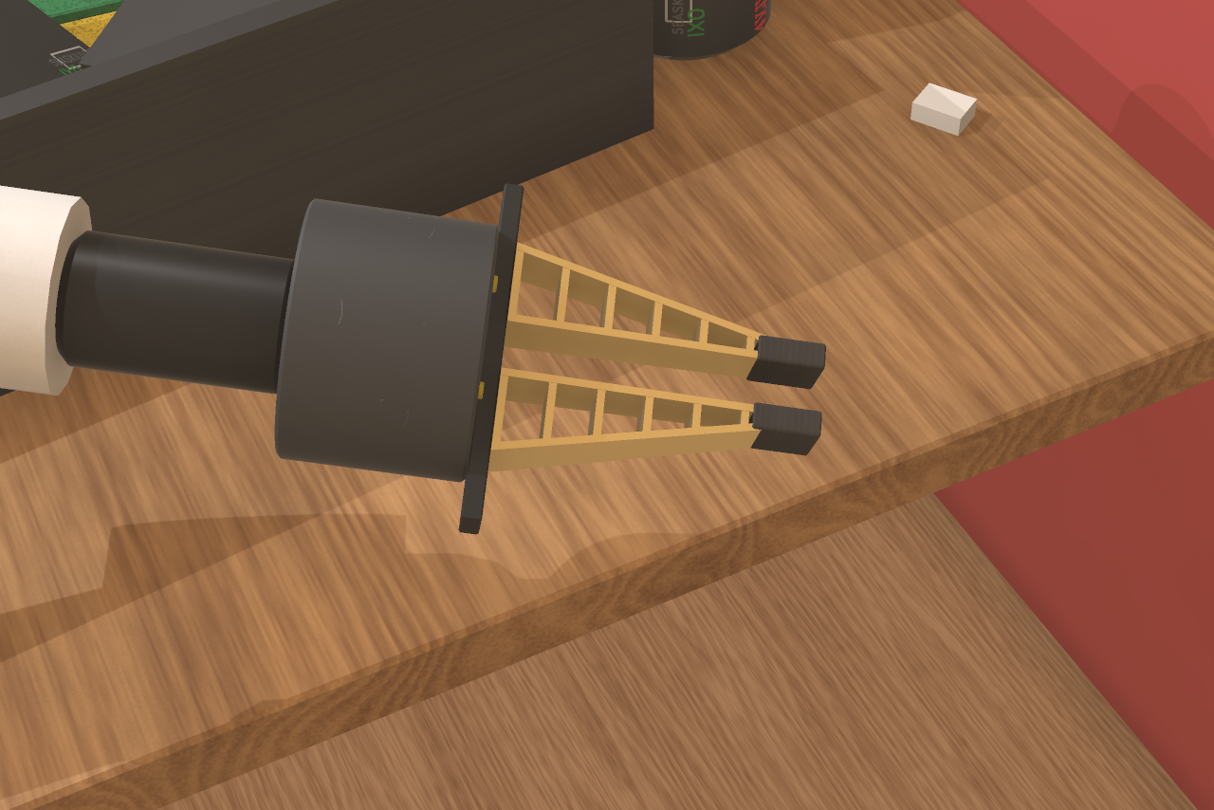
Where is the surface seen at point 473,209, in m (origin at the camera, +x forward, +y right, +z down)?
(0.811, -0.057, -0.084)

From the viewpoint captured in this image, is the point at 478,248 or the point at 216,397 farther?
the point at 216,397

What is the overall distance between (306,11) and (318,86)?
0.111ft

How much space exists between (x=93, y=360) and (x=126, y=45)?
300 mm

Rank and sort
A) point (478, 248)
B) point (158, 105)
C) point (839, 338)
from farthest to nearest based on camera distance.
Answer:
point (839, 338)
point (158, 105)
point (478, 248)

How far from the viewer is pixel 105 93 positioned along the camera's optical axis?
680mm

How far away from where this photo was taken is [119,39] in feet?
2.672

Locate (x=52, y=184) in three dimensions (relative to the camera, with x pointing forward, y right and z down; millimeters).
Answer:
(691, -202, -80)

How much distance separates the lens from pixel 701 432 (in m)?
0.560

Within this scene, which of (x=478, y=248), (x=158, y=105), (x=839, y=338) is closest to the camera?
(x=478, y=248)

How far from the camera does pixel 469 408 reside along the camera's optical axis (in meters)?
0.534

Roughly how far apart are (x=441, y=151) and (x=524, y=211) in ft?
0.153

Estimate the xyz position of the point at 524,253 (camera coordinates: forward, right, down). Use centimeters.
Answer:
(57.2, -2.5, -4.6)

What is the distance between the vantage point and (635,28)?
804mm

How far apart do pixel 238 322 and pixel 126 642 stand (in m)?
0.163

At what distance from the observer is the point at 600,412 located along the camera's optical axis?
55.7 cm

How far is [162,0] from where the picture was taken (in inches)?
32.11

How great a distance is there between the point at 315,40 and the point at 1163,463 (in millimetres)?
705

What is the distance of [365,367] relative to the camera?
0.529 meters

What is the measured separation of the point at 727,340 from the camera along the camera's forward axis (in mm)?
580

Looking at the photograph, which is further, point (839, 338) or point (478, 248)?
point (839, 338)

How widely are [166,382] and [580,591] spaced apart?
19.4 centimetres
